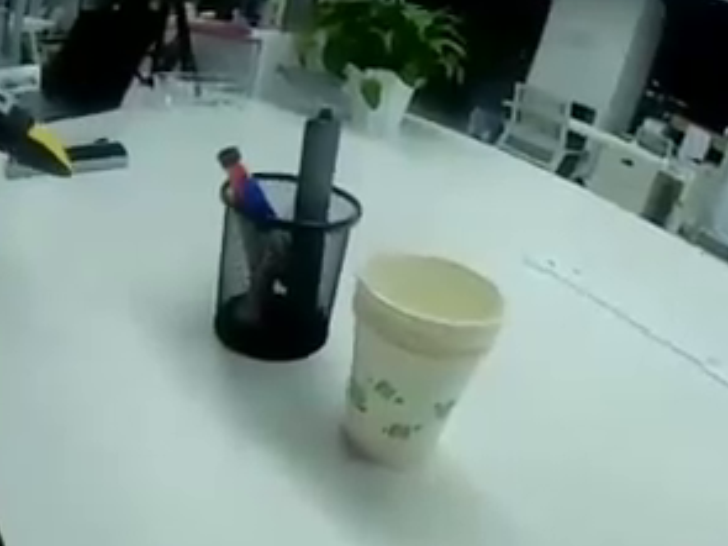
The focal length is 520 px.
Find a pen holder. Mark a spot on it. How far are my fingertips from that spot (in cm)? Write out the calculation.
Where the fingertips would meet: at (452, 544), depth ≈ 12.8 cm
Pen holder: at (280, 268), depth ≈ 29.5 cm
Ahead = object depth - fingertip depth = 29.5 - 12.8 = 16.7 cm
Right of the fingertips ≈ -8.6 cm
Down from the fingertips ≈ -9.3 cm
Straight-line distance = √(ahead² + right² + down²) = √(16.7² + (-8.6)² + (-9.3)²) = 21.0 cm
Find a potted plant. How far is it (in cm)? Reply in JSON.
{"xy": [383, 45], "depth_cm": 91.4}
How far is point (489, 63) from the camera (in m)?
4.875
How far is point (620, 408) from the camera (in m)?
0.391
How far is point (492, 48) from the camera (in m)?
4.781
